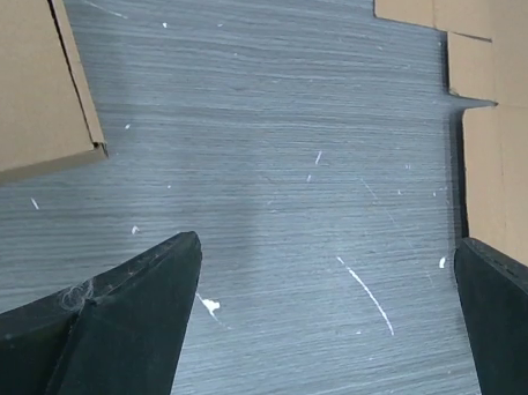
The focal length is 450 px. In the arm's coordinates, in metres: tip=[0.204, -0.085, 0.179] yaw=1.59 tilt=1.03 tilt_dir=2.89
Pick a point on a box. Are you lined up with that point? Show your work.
Box: at (27, 112)
Where the gripper would land if it went straight down: (222, 231)
Offset right in the image ≈ -0.106 m
Offset up in the image ≈ 0.055 m
Image right, in the arm's axes = (cos(yaw), sin(yaw)) = (cos(1.59), sin(1.59)) = (-0.019, 1.000)
Image up, in the arm's axes = (-sin(yaw), cos(yaw)) = (-1.000, -0.019)
Move = offset right × image right + offset up × image up = -0.106 × (-0.019, 1.000) + 0.055 × (-1.000, -0.019) = (-0.053, -0.107) m
Target = tip + move = (0.204, -0.085) + (-0.053, -0.107) = (0.151, -0.192) m
Length of the move = √((-0.053)² + (-0.107)²) = 0.119 m
Lined up (within 0.02 m)? 0.119 ≥ 0.02, so no
